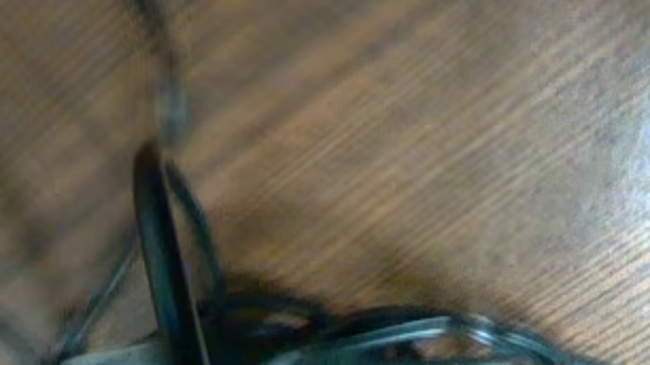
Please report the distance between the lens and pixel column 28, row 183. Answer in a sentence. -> I'd estimate 14.3 cm.
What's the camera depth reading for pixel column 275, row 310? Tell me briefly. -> 15.1 cm.
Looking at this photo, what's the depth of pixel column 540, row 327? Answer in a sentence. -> It's about 15.2 cm away.
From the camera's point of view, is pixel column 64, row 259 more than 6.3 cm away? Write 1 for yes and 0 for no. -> 1
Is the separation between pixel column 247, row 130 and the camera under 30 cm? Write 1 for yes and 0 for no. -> 1
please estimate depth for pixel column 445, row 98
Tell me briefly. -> Roughly 14.0 cm from the viewpoint.
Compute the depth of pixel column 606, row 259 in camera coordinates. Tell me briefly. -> 14.8 cm from the camera.
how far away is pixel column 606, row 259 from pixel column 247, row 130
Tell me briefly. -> Roughly 7.9 cm.
